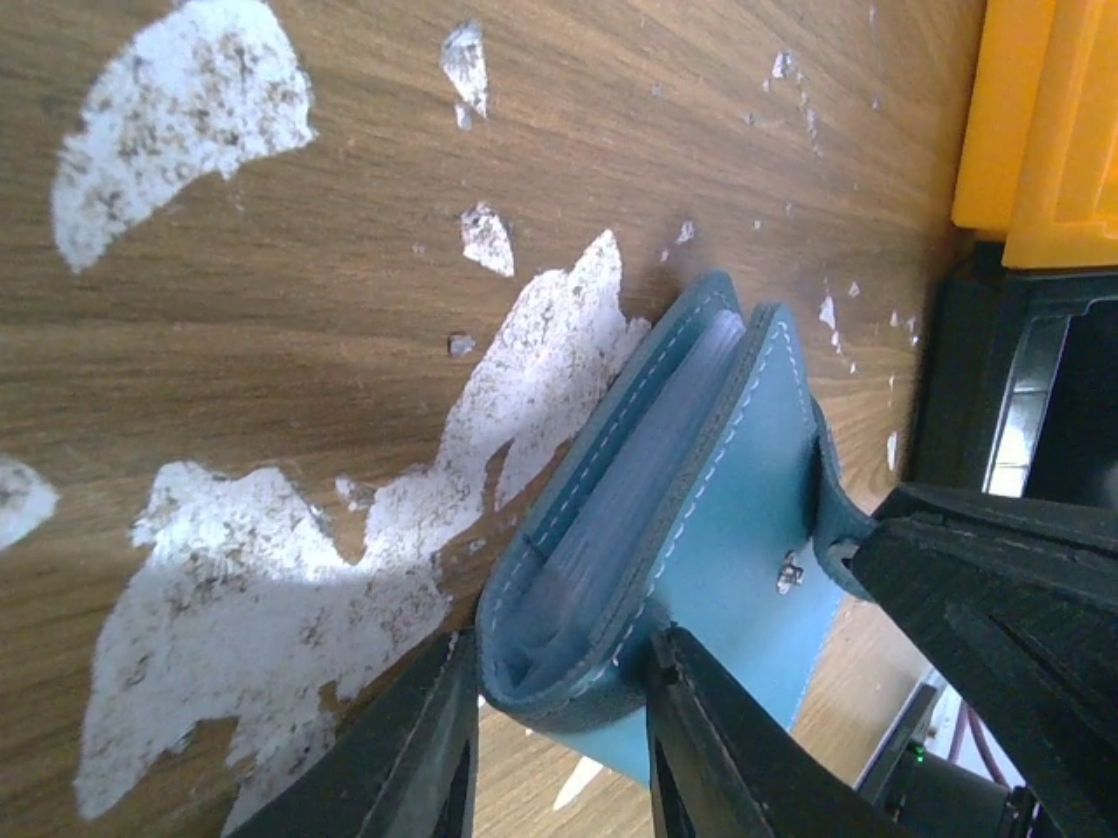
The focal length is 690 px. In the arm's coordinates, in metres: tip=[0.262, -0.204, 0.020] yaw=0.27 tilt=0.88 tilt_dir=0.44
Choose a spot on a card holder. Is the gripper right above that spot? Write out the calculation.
Card holder: pixel (708, 418)
Spot straight below the gripper: (561, 671)
Offset right in the picture ≈ 0.023 m
Offset up in the picture ≈ 0.033 m
Picture right, in the arm's axes = (cos(yaw), sin(yaw)) = (cos(0.27), sin(0.27)) = (0.964, 0.267)
Picture up, in the arm's axes = (-sin(yaw), cos(yaw)) = (-0.267, 0.964)
Move = offset right × picture right + offset up × picture up = 0.023 × (0.964, 0.267) + 0.033 × (-0.267, 0.964) = (0.013, 0.038) m
Target = tip + move = (0.262, -0.204) + (0.013, 0.038) = (0.275, -0.166) m
Distance to move = √(0.013² + 0.038²) = 0.040 m
Lined up (within 0.02 m)? 0.040 ≥ 0.02, so no
